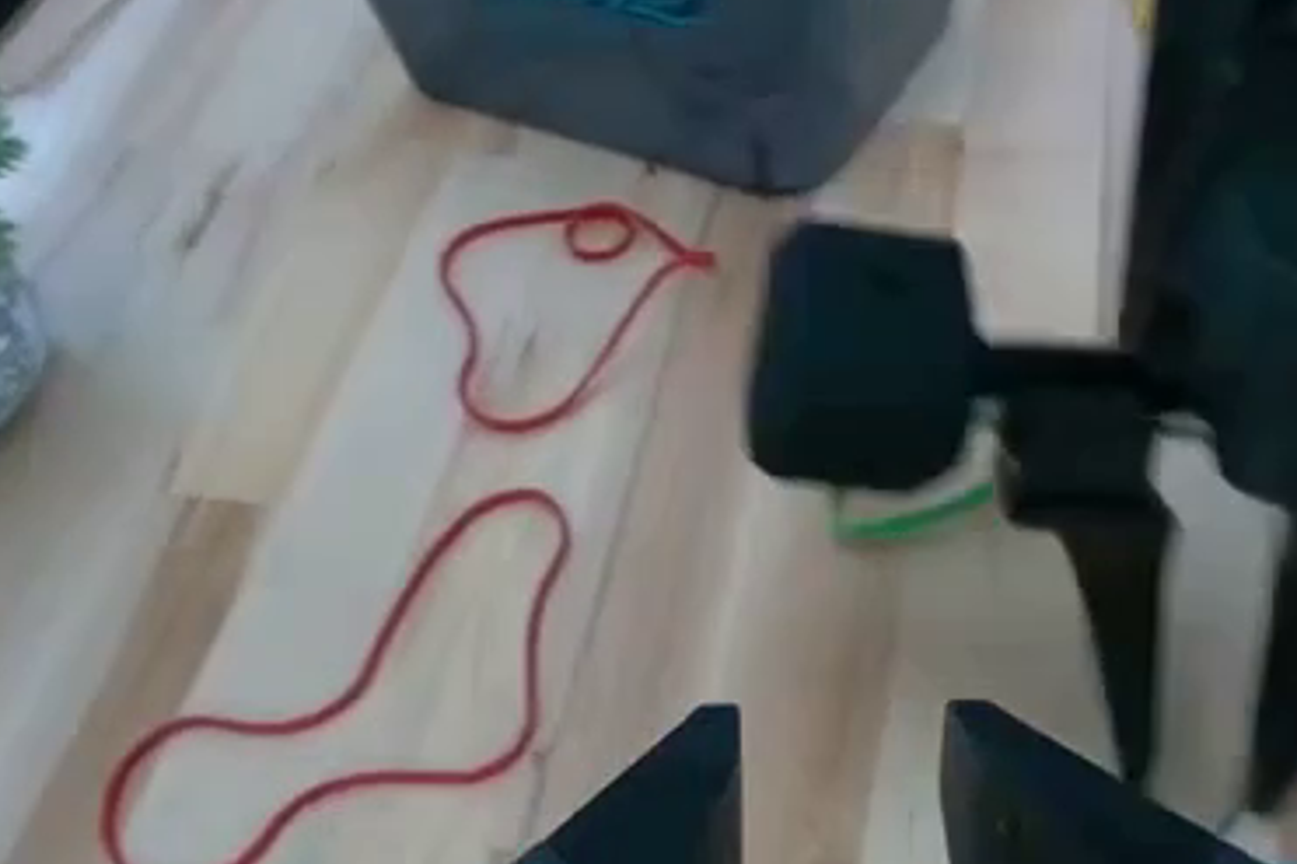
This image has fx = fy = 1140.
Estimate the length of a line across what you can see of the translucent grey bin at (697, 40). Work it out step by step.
Physical size: about 18.4 cm
Edges: (400, 54), (924, 54)
Size in pixels = 924 - 400 = 524 px
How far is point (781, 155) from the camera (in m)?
0.35
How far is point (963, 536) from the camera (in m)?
0.29
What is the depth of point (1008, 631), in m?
0.27
